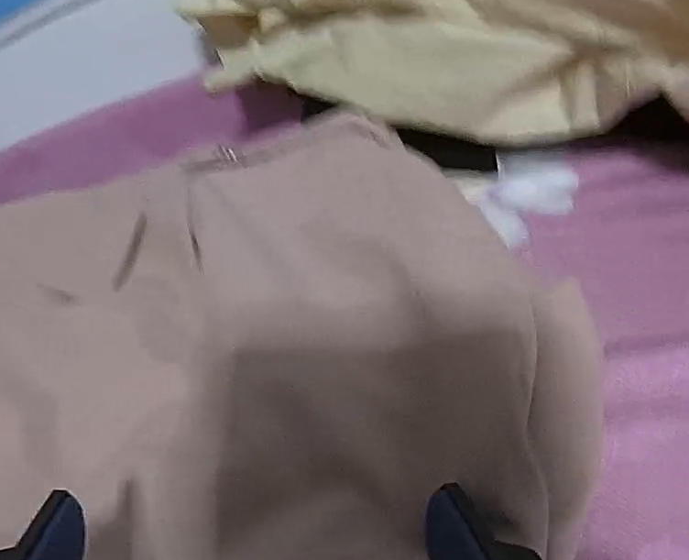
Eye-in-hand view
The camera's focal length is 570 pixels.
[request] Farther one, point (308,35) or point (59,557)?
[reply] Probably point (308,35).
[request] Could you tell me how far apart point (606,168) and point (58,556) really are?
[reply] 26 cm or so.
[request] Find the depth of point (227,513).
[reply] It's 12 cm away.
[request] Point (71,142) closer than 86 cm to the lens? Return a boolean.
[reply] true
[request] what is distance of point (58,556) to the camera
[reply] The depth is 8 cm.
